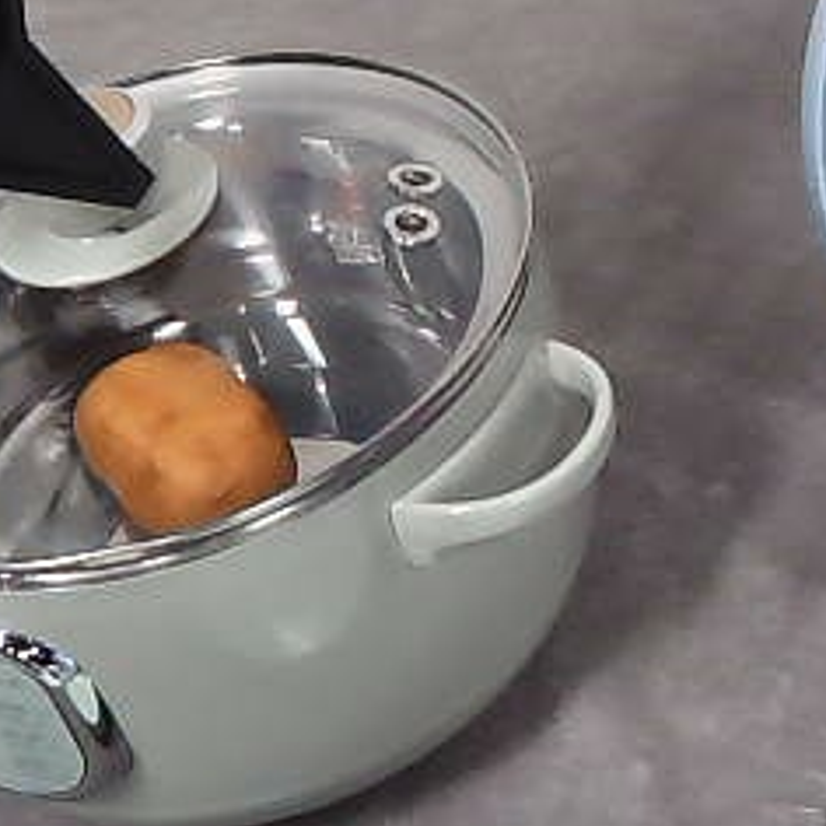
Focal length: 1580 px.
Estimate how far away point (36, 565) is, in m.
0.408
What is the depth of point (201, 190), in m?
0.455
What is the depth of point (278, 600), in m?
0.408
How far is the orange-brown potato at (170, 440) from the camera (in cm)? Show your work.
Actual size ≈ 6.0 cm
Endpoints: (99, 476), (259, 396)
Size in the image = √((259 - 99)² + (476 - 396)²) = 179 px
Distance from the camera = focal length · actual size / size in the image = 1580 · 6.0 / 179 = 53.0 cm
